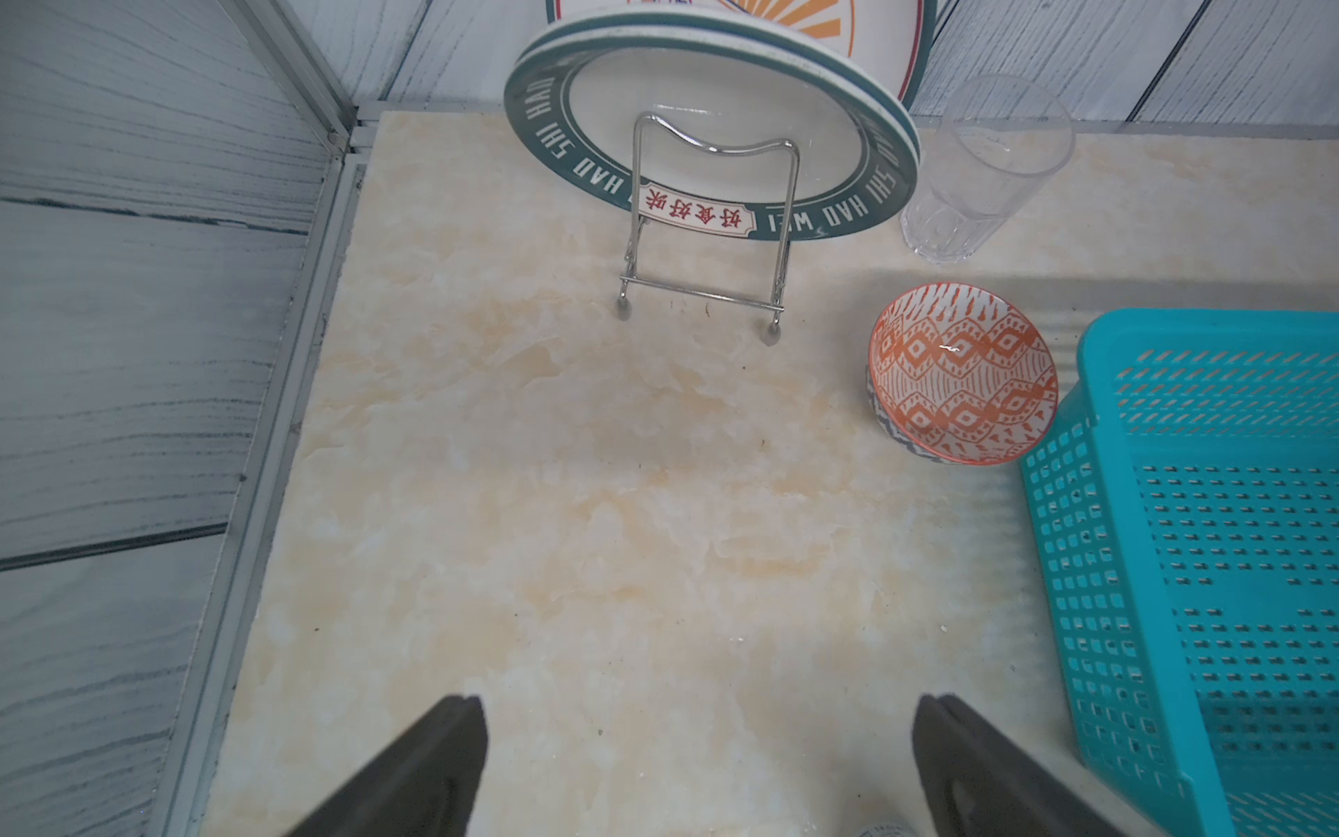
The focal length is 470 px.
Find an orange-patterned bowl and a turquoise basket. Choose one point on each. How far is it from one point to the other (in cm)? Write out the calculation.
Orange-patterned bowl: at (959, 373), depth ≈ 32.9 cm
Turquoise basket: at (1183, 466), depth ≈ 32.8 cm
Offset across the image ≈ 16.8 cm
Depth offset = 32.9 − 32.8 = 0.1 cm
Straight-line distance = √(offset across the image² + depth offset²) = √(16.8² + 0.1²) = 16.8 cm
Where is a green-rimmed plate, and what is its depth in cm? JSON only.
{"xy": [583, 88], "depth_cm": 21.4}
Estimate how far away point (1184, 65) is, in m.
0.40
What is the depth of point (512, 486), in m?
0.31
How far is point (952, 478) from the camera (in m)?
0.32
